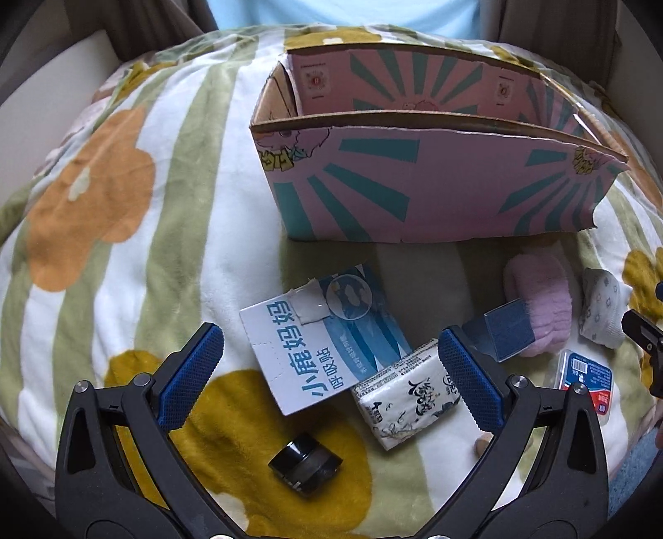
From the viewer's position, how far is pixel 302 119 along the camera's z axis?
0.11 m

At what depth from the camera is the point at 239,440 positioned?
12.4cm

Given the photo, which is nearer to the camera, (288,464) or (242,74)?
(288,464)

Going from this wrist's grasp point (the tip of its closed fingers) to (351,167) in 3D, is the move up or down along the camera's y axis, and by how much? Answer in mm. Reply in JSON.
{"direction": "up", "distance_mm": 80}

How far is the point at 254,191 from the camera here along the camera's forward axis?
218 millimetres

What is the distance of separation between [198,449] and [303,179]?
195mm

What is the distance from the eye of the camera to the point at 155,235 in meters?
0.21

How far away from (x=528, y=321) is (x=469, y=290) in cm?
5.5

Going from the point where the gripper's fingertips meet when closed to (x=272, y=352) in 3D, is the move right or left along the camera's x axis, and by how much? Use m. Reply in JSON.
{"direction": "left", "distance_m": 0.032}

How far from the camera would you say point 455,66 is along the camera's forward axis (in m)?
0.20

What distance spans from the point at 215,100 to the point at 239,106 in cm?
4.3

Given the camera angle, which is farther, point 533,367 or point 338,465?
point 533,367

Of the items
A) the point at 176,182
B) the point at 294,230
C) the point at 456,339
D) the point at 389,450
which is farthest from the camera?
the point at 176,182

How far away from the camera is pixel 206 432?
0.12 m

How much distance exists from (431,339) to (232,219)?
0.18m

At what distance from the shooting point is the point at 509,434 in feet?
0.14

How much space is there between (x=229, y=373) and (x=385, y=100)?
11.68 inches

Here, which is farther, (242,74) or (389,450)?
(242,74)

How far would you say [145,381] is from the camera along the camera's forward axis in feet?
0.20

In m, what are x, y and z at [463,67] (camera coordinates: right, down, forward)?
(0.142, -0.202, 0.196)

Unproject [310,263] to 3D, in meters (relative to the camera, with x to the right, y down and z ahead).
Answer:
(-0.016, 0.007, 0.185)

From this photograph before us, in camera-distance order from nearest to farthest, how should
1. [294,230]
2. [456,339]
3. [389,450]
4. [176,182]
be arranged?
[456,339], [389,450], [294,230], [176,182]

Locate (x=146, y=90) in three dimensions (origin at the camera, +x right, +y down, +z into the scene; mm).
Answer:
(-312, -274, 275)

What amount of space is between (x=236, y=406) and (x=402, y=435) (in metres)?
0.11

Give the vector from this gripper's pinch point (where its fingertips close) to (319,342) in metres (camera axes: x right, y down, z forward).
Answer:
(-0.007, 0.014, 0.004)

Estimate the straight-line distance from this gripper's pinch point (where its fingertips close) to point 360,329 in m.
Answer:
0.02

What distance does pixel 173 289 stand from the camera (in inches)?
7.27
